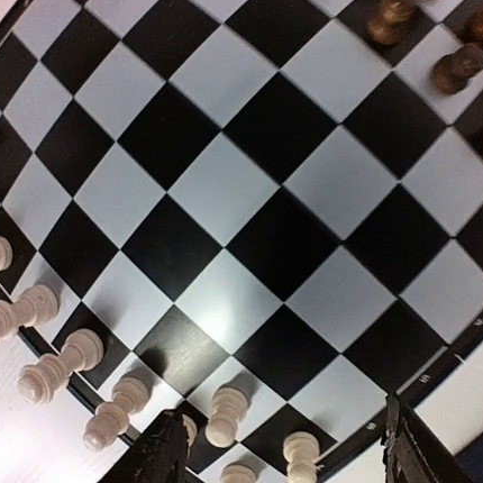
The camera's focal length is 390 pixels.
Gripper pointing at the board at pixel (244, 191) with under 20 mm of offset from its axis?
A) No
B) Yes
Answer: A
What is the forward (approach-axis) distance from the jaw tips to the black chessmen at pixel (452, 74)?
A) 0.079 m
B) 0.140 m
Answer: A
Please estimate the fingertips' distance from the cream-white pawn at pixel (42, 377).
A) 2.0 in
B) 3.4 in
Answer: B
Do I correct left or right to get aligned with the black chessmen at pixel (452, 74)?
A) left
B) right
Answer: B
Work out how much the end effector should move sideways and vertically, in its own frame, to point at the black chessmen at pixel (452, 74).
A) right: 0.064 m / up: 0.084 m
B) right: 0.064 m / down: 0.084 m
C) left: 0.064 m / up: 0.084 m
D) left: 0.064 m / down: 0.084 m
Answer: A
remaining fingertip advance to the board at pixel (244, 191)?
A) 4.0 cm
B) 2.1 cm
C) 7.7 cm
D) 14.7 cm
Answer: C
